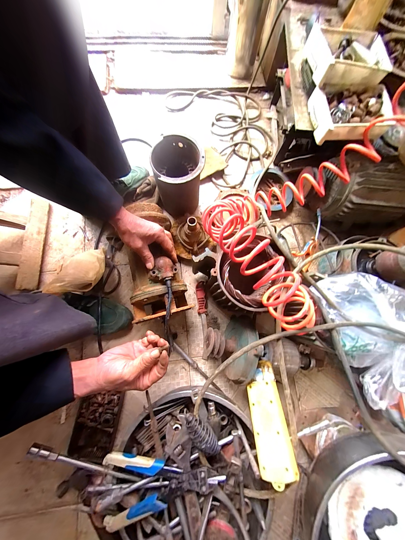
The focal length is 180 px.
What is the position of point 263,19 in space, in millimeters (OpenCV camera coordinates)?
(190, -783, 556)

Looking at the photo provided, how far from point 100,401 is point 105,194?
0.515 m

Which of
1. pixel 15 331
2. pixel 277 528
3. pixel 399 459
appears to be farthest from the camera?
pixel 277 528

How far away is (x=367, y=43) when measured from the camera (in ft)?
1.326

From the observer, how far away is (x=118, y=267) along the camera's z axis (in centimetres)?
56.5

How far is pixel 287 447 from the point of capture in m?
0.307

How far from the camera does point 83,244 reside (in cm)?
58.0

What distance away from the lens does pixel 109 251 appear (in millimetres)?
570

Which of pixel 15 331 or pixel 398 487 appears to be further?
pixel 398 487

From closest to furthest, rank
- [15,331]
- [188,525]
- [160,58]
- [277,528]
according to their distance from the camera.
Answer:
[15,331], [188,525], [277,528], [160,58]

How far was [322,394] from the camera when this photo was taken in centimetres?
52.2

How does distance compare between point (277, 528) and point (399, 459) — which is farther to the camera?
point (277, 528)

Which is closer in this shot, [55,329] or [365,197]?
[55,329]

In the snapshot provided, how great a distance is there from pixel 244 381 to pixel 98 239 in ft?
1.925

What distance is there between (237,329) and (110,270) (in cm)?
42.3

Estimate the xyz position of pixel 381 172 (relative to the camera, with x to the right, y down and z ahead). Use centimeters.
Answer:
(46.5, -25.3, 46.0)

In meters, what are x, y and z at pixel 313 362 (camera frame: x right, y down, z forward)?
(0.307, 0.255, 0.490)

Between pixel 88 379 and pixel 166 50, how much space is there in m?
1.089

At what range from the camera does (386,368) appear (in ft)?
1.224

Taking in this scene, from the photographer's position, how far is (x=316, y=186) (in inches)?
18.24

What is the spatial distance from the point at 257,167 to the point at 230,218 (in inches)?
17.09

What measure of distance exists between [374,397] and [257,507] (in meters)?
0.321

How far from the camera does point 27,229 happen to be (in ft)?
1.751
